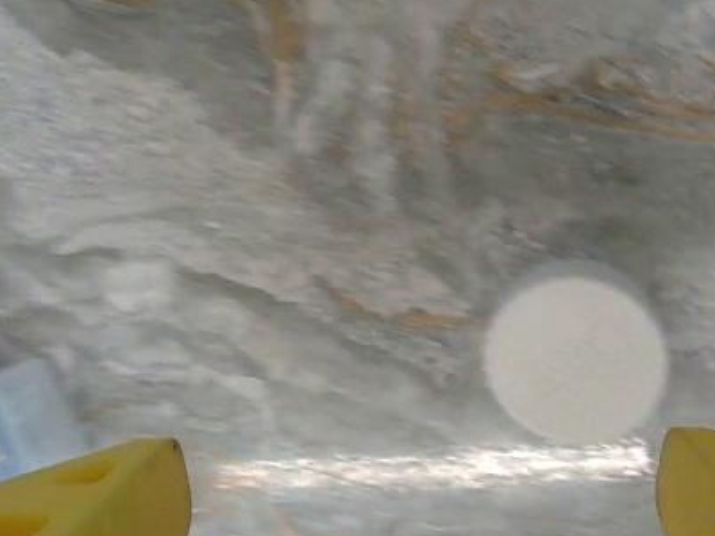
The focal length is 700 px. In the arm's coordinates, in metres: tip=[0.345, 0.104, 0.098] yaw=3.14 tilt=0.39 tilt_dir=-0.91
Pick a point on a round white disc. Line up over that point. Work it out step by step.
Round white disc: pixel (574, 356)
Going straight down, the gripper lands at: (495, 313)
Error right in the image ≈ 0.018 m
Error up in the image ≈ -0.009 m
Image right, in the arm's axes = (cos(yaw), sin(yaw)) = (cos(3.14), sin(3.14)) = (-1.000, 0.002)
Image up, in the arm's axes = (-sin(yaw), cos(yaw)) = (-0.002, -1.000)
Move = error right * image right + error up * image up = 0.018 * (-1.000, 0.002) + (-0.009) * (-0.002, -1.000) = (-0.018, 0.009) m
New position = tip + move = (0.345, 0.104) + (-0.018, 0.009) = (0.327, 0.113) m
Distance to move = sqrt((-0.018)^2 + 0.009^2) = 0.02012 m
Lined up before the move (within 0.02 m)? 0.02012 >= 0.02, so no
